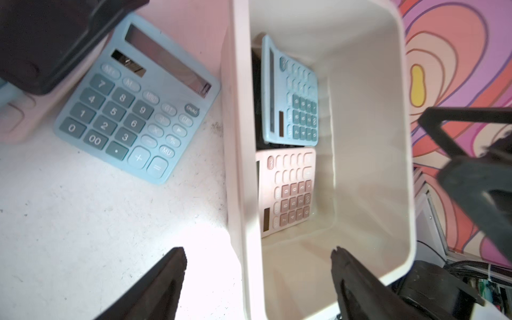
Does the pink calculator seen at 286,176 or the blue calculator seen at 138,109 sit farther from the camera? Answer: The pink calculator.
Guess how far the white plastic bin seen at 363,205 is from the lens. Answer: Roughly 27.5 cm.
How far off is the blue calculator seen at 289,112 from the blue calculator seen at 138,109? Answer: Roughly 19.2 cm.
